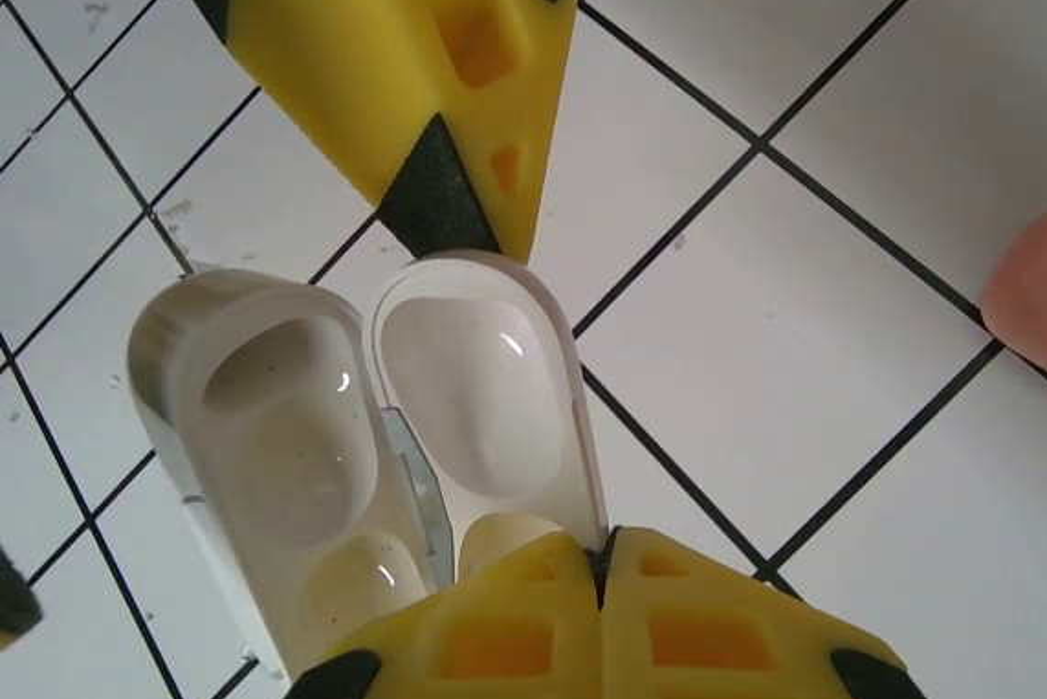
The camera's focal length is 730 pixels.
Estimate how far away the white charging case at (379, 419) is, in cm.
7.6
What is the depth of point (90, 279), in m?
0.341
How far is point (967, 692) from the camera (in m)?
0.198
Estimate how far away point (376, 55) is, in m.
0.080
